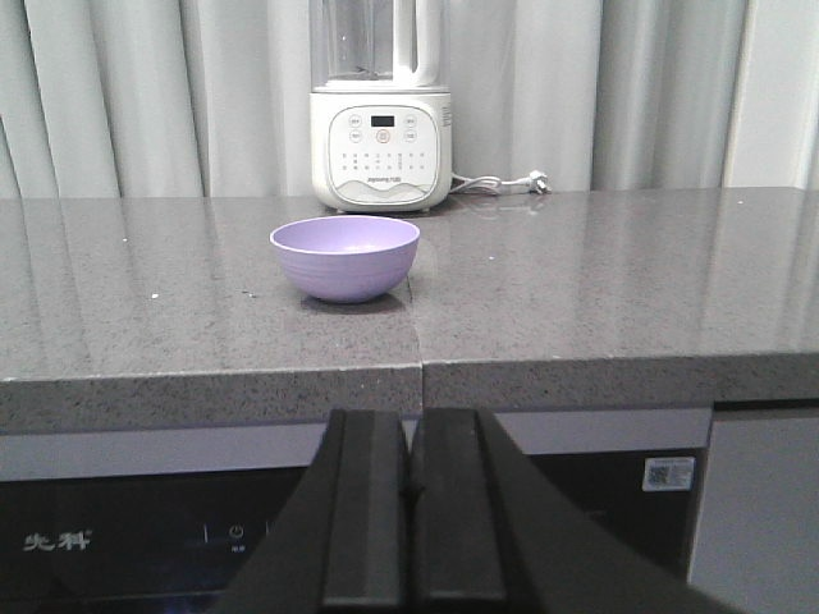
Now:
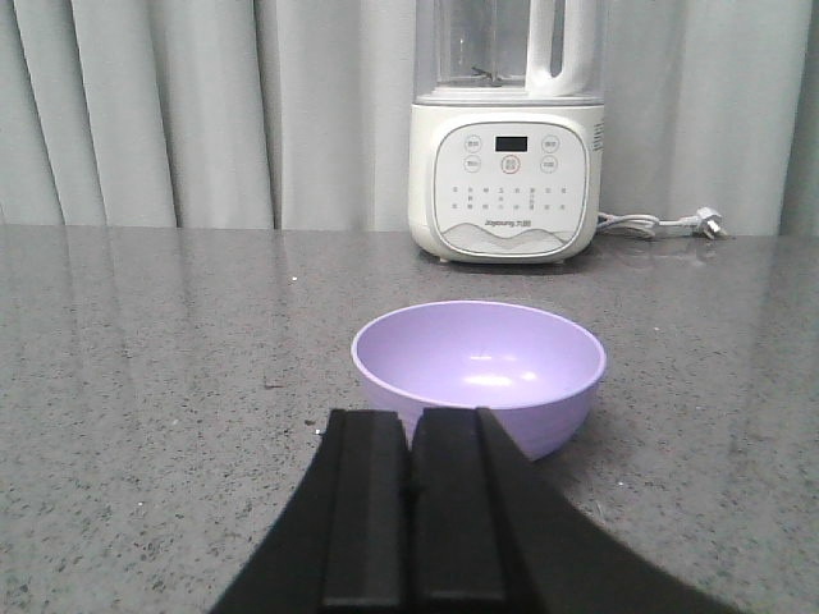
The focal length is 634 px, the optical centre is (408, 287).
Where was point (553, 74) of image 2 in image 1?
[412, 71]
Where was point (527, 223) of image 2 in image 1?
[398, 179]
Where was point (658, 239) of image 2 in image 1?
[503, 196]
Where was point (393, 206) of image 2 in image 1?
[301, 176]
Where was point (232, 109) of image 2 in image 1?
[165, 99]
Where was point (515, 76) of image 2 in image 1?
[387, 72]
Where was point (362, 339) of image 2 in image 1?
[278, 233]
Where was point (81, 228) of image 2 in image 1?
[36, 200]
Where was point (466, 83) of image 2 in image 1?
[350, 78]
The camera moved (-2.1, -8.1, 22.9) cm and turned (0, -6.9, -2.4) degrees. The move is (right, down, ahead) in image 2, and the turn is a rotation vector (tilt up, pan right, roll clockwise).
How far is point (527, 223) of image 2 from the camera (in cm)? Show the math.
Same point in image 1: (398, 179)
Lens distortion: small
With the camera's turn undone = (398, 179) rotated by (0, 6.9, 2.4) degrees = (479, 180)
Shift in x = 479 - 527 = -48 px
Pixels from centre = 479 - 408 = 71 px
Depth = (focal length * move right - pixels from centre * move ahead) / shift = (634 * (-2.1) - 71 * 22.9) / (-48) = (-1331.4 - 1625.9) / (-48) = -2957.3 / (-48) = 61.6 cm
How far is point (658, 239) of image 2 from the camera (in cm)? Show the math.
Same point in image 1: (503, 196)
Lens distortion: small
With the camera's turn undone = (503, 196) rotated by (0, 6.9, 2.4) degrees = (587, 199)
Shift in x = 587 - 658 = -71 px
Pixels from centre = 587 - 408 = 179 px
Depth = (focal length * move right - pixels from centre * move ahead) / shift = (634 * (-2.1) - 179 * 22.9) / (-71) = (-1331.4 - 4099.1) / (-71) = -5430.5 / (-71) = 76.5 cm
